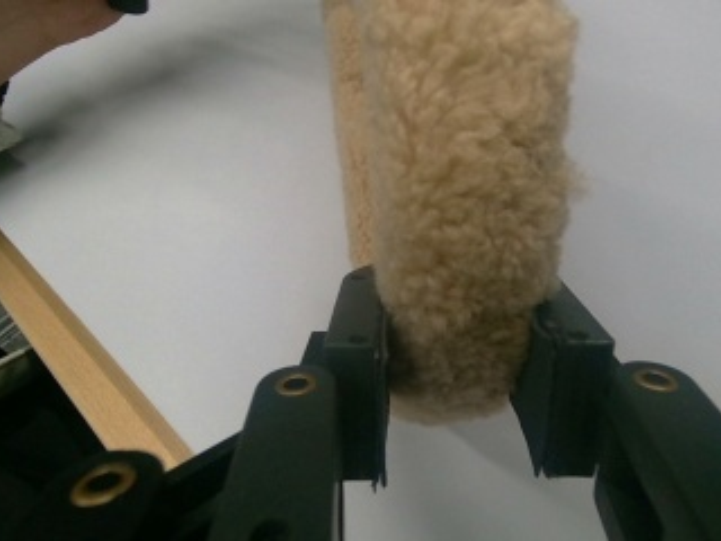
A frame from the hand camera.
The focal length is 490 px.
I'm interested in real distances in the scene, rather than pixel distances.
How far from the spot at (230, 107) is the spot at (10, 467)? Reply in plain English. My estimate is 21.3 centimeters.
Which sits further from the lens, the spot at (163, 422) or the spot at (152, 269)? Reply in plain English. The spot at (152, 269), it's more distant.
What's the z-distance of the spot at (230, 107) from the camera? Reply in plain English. Roughly 29.1 centimeters from the viewpoint.
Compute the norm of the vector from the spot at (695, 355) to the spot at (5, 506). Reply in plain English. ~28.5 centimeters
